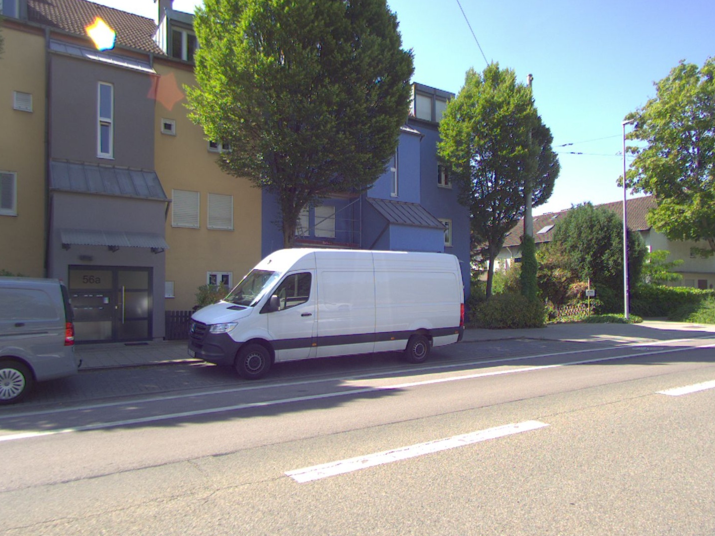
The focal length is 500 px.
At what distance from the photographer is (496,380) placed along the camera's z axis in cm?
837

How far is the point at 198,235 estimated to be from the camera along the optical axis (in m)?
17.3

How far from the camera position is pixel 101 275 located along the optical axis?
13239 mm

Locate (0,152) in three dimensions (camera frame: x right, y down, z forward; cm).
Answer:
(-1042, -325, 1398)

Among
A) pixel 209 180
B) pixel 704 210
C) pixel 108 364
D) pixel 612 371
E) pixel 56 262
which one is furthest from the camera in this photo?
pixel 704 210

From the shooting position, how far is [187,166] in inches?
677

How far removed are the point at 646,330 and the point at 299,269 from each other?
16569 mm

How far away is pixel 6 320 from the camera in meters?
7.37

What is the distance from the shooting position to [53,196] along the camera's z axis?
12.8 meters

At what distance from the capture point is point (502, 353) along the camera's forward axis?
44.5ft

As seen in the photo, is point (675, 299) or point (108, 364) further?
point (675, 299)

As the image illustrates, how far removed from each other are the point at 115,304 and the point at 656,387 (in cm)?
1257

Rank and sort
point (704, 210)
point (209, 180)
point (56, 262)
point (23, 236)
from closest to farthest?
point (56, 262)
point (23, 236)
point (209, 180)
point (704, 210)

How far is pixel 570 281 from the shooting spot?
30038mm

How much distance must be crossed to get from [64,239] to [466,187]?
1568 cm

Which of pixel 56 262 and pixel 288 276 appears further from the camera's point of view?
pixel 56 262

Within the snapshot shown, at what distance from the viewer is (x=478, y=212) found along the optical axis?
22448 millimetres

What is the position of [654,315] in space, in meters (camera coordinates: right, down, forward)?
(16.47, 2.56, 28.50)

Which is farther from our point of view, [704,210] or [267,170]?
[704,210]

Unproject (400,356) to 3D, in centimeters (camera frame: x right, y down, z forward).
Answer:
(104, 213, 1237)

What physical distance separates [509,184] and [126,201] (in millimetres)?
15702

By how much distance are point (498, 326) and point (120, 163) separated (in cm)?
1450

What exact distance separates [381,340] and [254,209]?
9.11 metres
